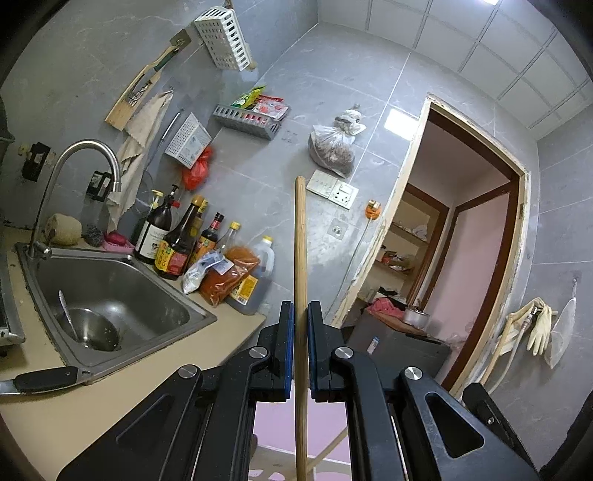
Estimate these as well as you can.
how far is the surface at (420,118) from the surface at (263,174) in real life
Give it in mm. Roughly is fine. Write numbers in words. seven hundred thirty-six millimetres
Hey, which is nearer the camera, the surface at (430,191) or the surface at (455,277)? the surface at (455,277)
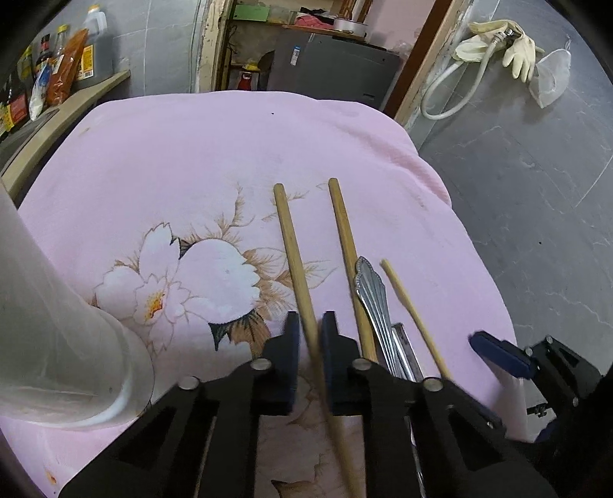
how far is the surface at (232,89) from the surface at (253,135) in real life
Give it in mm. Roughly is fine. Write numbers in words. one thousand five hundred ninety-four millimetres
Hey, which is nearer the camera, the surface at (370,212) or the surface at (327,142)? the surface at (370,212)
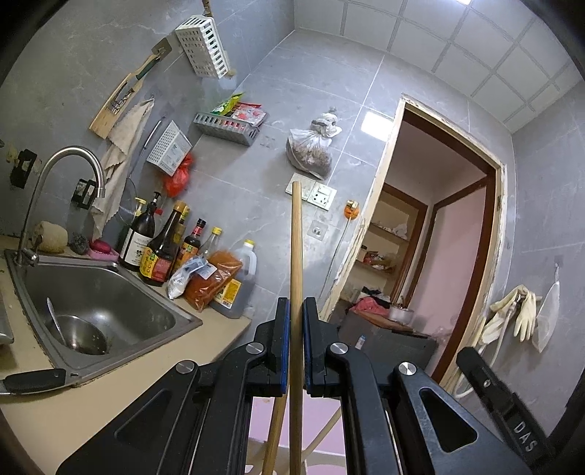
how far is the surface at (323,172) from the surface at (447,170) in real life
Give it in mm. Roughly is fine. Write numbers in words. one thousand six hundred twenty-six millimetres
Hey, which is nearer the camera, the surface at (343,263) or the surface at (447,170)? the surface at (343,263)
